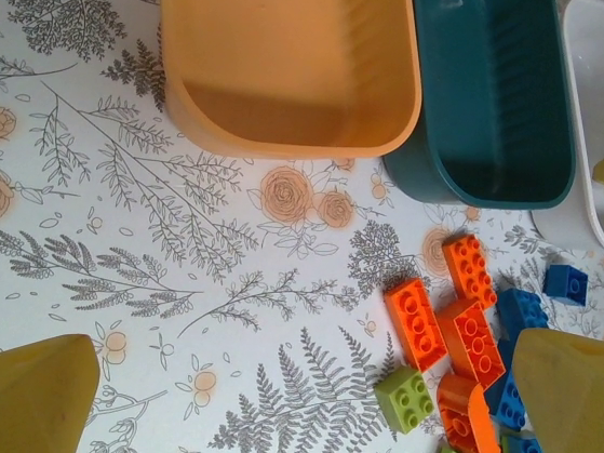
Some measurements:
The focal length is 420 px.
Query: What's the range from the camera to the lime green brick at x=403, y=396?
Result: Around 28.8 cm
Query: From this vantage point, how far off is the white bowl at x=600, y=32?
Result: Around 43.5 cm
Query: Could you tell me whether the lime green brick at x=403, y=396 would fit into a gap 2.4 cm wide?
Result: No
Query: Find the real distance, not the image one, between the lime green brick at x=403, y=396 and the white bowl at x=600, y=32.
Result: Around 41.9 cm
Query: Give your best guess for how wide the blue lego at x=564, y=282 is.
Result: Around 3.8 cm
